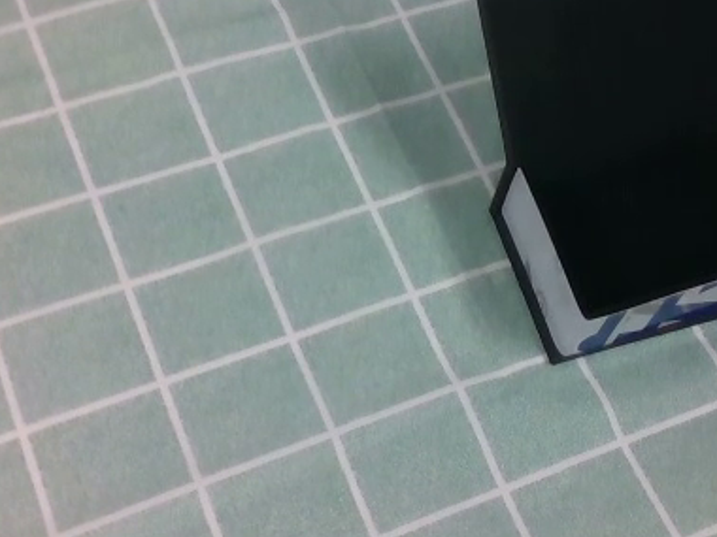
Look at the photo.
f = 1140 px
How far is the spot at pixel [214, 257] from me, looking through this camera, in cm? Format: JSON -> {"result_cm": 42.3}
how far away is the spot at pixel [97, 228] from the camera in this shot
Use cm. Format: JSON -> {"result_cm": 42.5}
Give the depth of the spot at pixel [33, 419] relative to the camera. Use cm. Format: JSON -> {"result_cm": 39.2}
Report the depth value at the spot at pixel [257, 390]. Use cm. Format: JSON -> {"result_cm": 40.2}
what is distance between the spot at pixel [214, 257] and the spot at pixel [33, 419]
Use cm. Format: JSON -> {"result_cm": 8.5}
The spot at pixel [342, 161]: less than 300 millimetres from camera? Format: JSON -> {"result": false}
